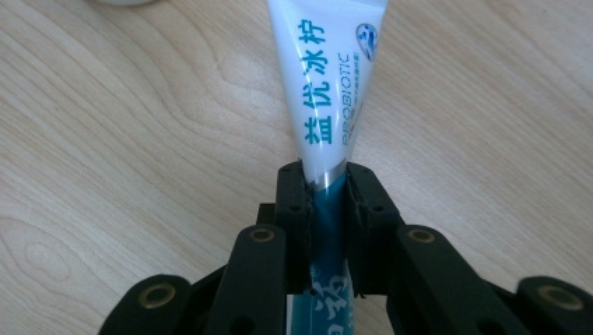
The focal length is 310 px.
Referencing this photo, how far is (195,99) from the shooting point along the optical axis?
0.142 meters

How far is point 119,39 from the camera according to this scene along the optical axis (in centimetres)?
14.3

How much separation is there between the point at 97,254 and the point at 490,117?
0.194m

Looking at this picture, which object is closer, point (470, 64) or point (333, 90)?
point (333, 90)

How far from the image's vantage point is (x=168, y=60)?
142 millimetres

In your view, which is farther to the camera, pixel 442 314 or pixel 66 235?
pixel 66 235

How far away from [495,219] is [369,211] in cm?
10.0

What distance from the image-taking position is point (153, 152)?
0.141 metres

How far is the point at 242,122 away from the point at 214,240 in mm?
57

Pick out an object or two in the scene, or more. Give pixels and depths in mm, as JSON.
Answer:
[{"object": "white toothpaste tube", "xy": [329, 91], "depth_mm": 84}]

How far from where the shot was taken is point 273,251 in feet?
0.213

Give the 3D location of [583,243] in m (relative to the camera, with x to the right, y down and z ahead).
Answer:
(0.132, 0.035, 0.139)

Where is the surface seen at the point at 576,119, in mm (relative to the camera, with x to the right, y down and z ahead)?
(130, -22, 139)

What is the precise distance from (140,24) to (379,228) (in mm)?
143

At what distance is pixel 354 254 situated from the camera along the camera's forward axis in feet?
0.271

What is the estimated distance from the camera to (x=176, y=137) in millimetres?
141

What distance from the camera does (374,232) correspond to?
7.4 centimetres
